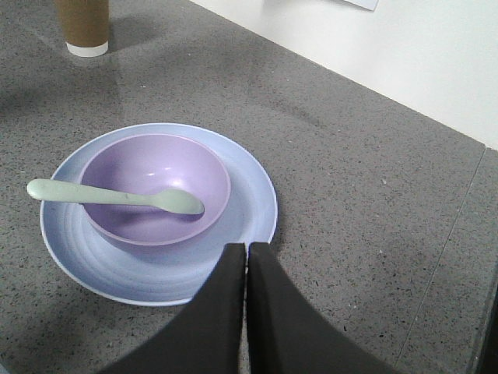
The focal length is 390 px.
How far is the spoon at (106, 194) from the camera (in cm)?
34.1
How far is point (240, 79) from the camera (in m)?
0.586
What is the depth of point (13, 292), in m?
0.314
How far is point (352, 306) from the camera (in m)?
0.352
